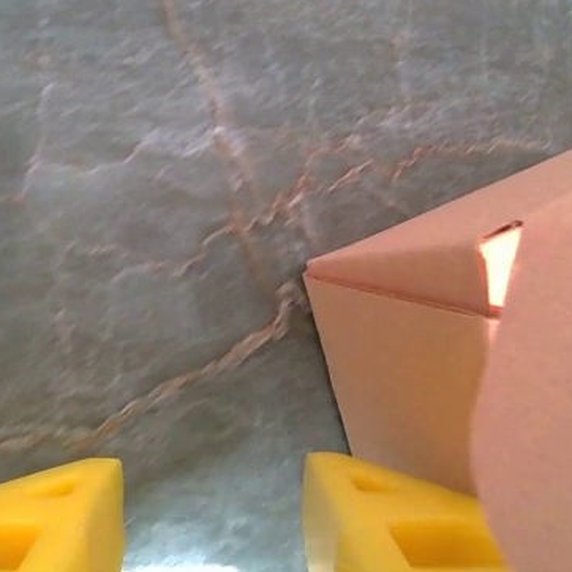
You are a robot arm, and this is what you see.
Input: Is the paper box near (406, 302) inside 0.02 m of the manipulator's finger tips?
Output: nope
